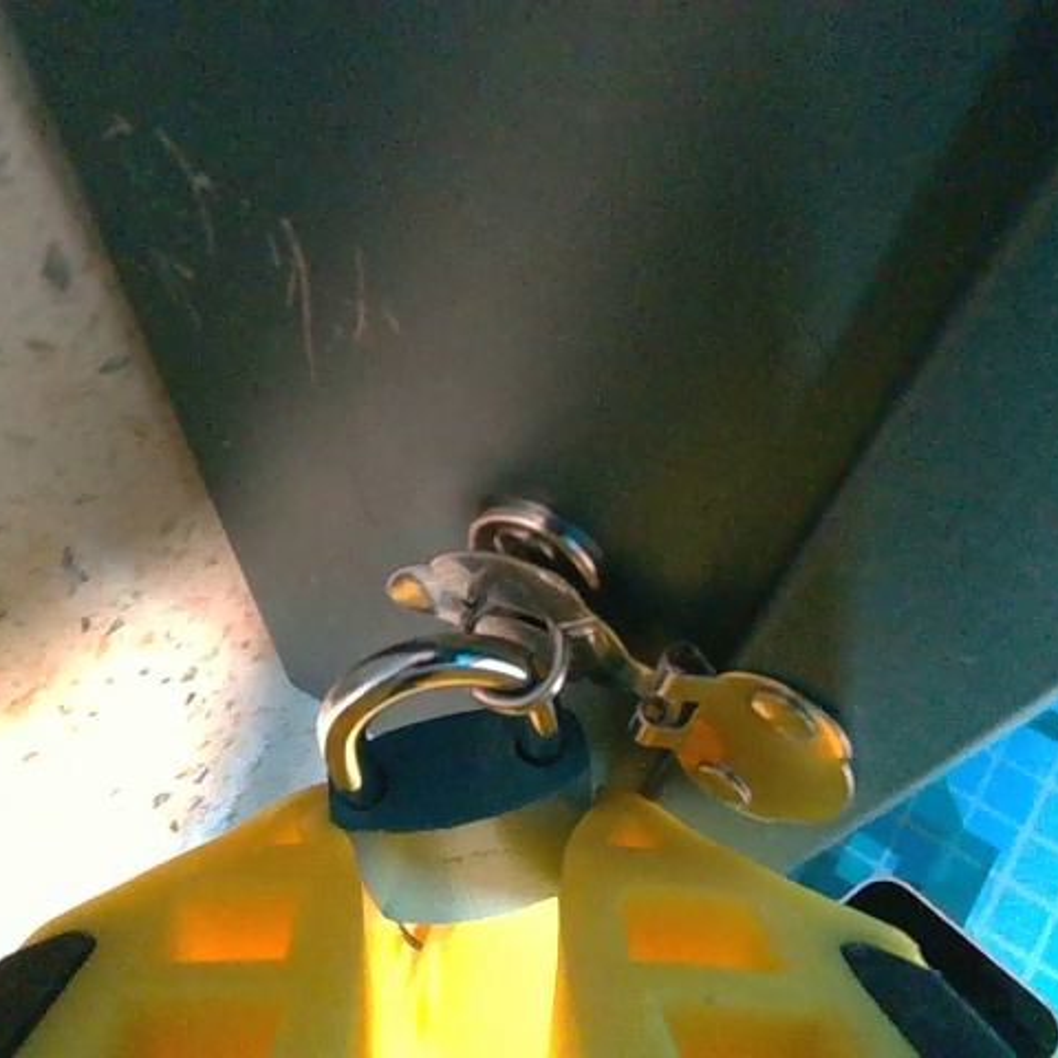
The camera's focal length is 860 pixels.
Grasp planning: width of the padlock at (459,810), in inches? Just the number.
1.0

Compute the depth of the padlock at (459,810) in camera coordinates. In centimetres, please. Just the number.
7.6

